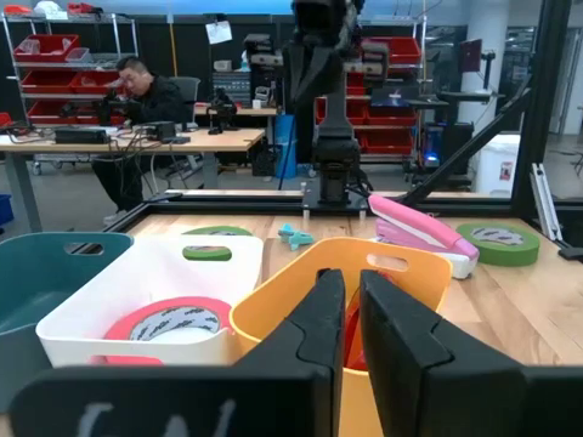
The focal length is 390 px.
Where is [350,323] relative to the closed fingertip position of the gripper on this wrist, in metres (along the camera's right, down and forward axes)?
(0.037, 0.076, 0.249)

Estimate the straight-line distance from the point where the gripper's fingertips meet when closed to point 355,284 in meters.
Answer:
0.343

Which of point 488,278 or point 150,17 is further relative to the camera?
point 150,17

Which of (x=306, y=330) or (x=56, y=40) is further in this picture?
(x=56, y=40)

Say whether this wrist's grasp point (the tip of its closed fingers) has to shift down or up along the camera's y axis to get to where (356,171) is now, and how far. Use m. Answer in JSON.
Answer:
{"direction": "up", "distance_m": 0.110}

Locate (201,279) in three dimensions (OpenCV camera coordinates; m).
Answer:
(-0.102, 0.070, 0.453)

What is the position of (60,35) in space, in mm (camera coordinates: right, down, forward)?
(-2342, -1856, 4141)

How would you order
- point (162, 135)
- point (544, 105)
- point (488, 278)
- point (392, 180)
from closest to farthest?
point (488, 278) < point (544, 105) < point (162, 135) < point (392, 180)

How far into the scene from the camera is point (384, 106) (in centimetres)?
407.6

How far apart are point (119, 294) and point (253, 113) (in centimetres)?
364.4

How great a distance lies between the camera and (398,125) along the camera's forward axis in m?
4.062

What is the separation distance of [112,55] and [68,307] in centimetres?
467.6

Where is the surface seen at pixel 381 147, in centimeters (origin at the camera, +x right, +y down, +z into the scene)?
(98.3, -76.8, 420.9)

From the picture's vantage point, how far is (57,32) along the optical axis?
166.23 inches

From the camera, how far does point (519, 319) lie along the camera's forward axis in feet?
1.369

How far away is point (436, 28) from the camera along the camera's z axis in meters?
3.926

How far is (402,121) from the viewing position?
4.075 metres

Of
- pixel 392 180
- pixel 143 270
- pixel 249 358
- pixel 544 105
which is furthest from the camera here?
pixel 392 180

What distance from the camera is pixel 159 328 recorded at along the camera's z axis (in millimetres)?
395

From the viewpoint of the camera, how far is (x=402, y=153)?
418.2 centimetres

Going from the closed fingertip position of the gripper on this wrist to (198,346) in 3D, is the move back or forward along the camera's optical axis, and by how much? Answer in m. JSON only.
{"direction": "forward", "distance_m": 0.165}

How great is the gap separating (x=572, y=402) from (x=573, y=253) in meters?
0.671

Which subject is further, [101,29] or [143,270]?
[101,29]

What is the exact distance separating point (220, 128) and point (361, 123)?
2077 mm

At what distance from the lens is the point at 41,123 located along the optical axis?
3.787 meters

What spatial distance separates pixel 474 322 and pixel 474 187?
10.591ft

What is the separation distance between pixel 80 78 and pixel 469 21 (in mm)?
3712
